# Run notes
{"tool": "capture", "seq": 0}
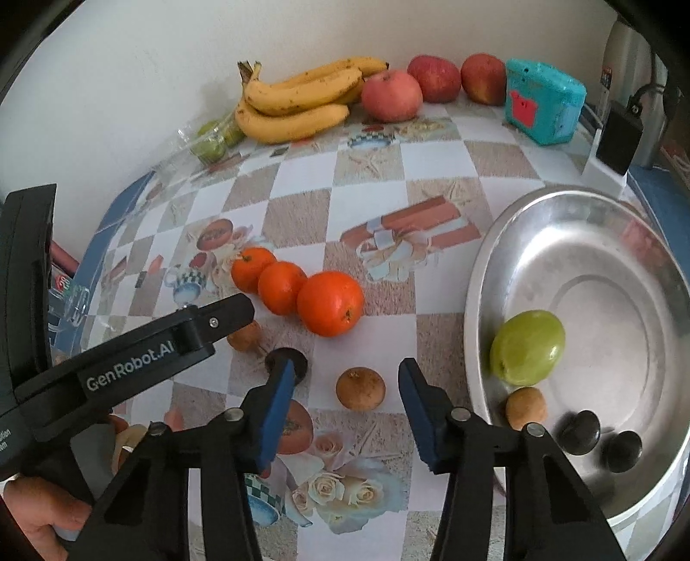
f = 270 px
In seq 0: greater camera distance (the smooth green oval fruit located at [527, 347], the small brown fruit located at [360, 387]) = The small brown fruit.
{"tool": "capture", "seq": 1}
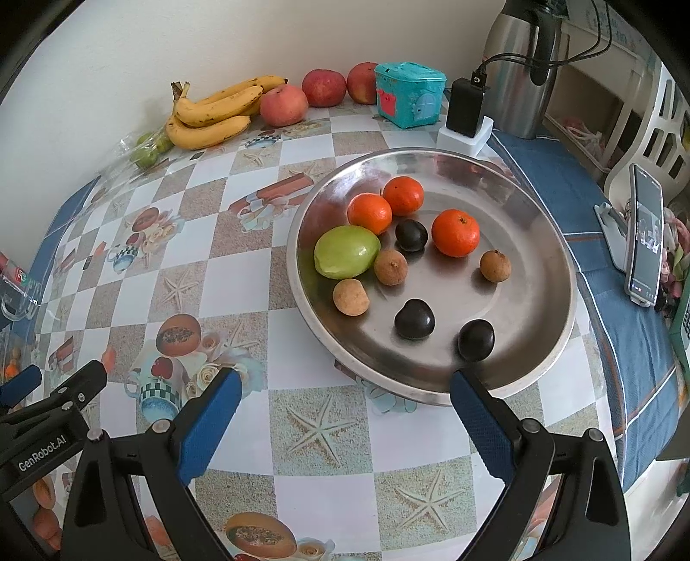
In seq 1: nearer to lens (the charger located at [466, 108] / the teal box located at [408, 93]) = The charger.
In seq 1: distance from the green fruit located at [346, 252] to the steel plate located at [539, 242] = 7.0 inches.
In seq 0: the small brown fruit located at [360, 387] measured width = 1.1 inches.
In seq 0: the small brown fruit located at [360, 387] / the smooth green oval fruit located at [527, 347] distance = 3.4 inches.
